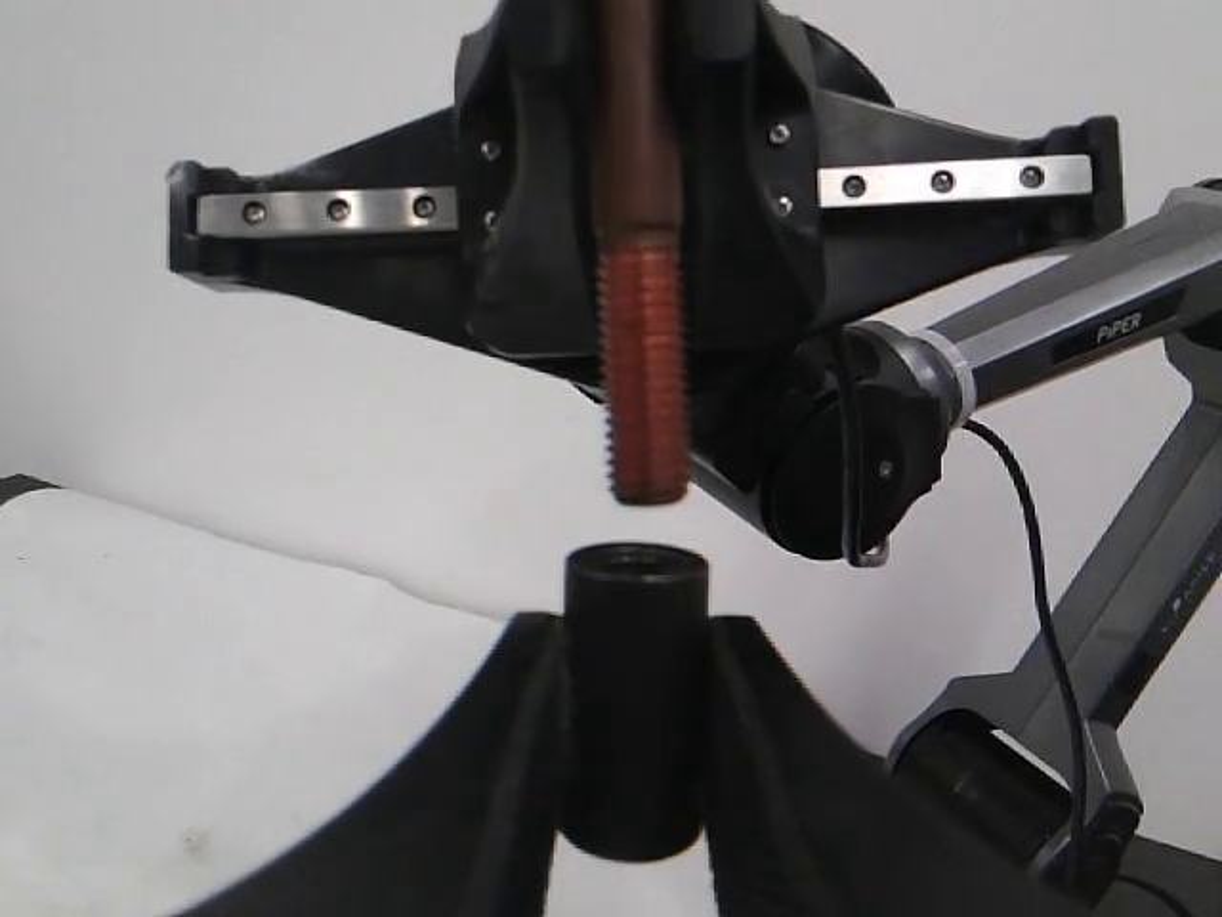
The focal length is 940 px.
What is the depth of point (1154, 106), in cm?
59.6
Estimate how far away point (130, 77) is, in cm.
65.6
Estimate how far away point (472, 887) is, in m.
0.062
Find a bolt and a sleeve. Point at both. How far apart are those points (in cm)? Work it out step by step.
Bolt: at (636, 287), depth: about 9.8 cm
Sleeve: at (636, 696), depth: about 10.4 cm
Gap across the image: about 4.4 cm
Depth gap = 10.4 - 9.8 = 0.6 cm
Total distance = sqrt(gap across the image^2 + depth gap^2) = sqrt(4.4^2 + 0.6^2) = 4.4 cm
